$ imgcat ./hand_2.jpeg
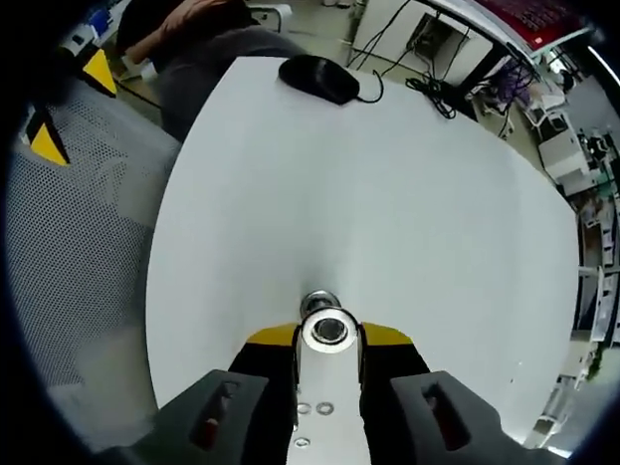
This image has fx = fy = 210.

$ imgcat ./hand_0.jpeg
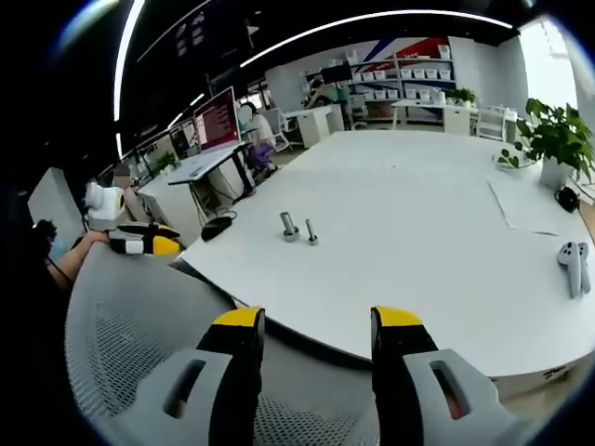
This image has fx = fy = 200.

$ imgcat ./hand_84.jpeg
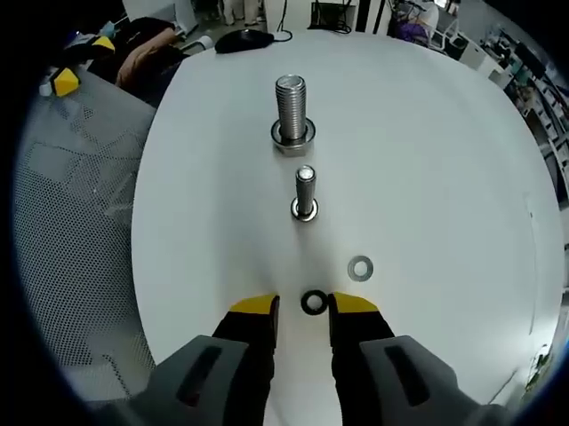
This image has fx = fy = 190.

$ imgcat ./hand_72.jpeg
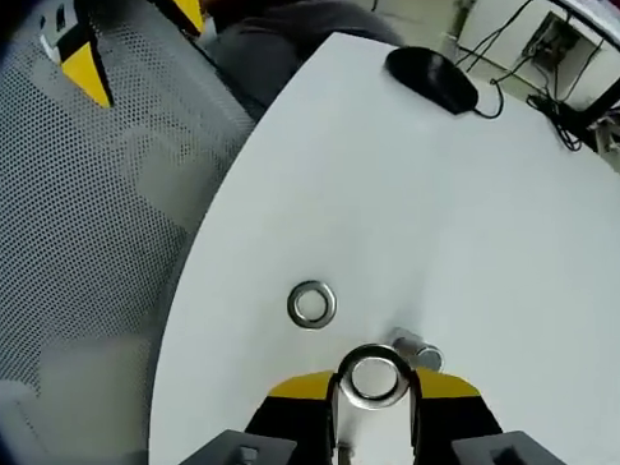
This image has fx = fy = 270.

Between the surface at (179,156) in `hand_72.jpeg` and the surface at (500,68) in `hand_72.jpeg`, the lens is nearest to the surface at (179,156) in `hand_72.jpeg`.
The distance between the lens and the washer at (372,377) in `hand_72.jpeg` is 178 mm.
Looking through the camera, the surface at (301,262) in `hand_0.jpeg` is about 378 mm away.
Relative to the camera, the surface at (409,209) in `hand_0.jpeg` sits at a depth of 420 mm.
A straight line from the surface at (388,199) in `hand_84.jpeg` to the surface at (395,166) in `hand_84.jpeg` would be 36 mm long.
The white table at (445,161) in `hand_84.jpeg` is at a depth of 157 mm.
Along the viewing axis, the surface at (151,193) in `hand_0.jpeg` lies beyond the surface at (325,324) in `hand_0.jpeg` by 1442 mm.
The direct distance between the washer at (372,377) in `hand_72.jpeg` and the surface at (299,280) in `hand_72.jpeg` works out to 94 mm.
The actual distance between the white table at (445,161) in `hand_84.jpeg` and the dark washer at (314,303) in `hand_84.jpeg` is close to 202 mm.
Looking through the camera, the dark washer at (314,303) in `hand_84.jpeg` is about 125 mm away.
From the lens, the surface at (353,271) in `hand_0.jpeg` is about 329 mm away.
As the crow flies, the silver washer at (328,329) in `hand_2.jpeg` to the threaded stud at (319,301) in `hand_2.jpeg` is 51 mm.
